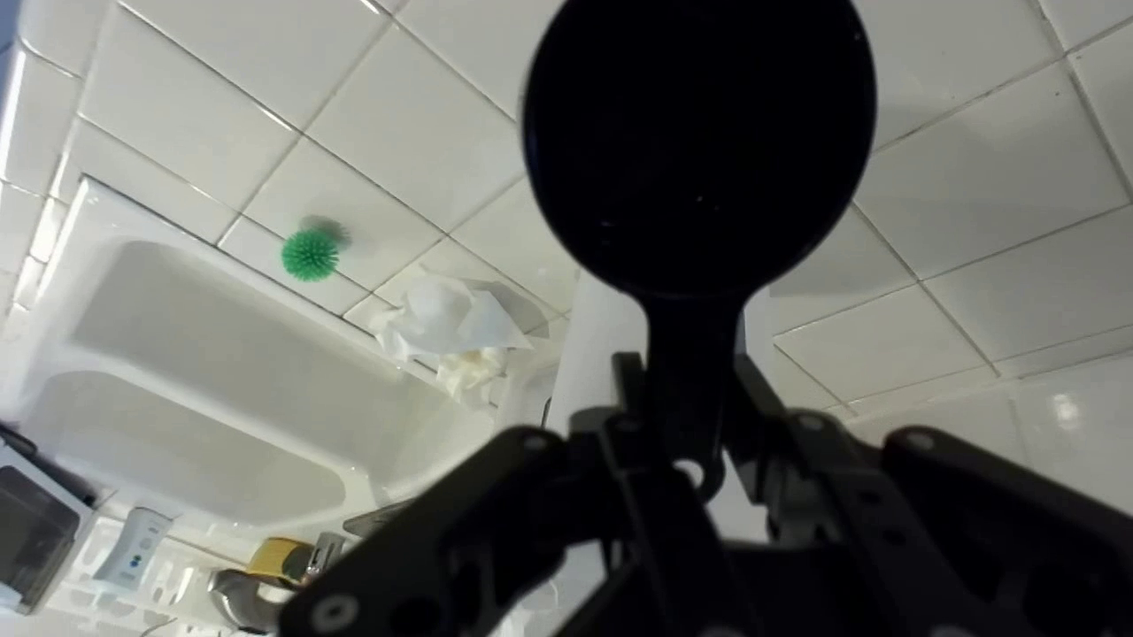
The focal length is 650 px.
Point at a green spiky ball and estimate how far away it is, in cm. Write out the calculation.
Position in the image: (311, 255)
Opposite edges: (309, 229), (309, 280)
Span in the image = 280 − 229 = 51 px
True span ≈ 3.6 cm
Distance = focal length × true span / span in the image = 650 × 3.6 / 51 = 45.9 cm
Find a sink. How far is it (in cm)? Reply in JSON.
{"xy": [204, 319], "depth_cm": 74.8}
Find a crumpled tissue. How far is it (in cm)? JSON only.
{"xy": [447, 313], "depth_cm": 48.6}
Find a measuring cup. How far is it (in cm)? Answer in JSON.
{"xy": [698, 150], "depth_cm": 14.9}
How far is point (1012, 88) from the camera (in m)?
0.311
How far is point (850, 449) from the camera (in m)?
0.121
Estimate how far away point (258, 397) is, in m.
0.824
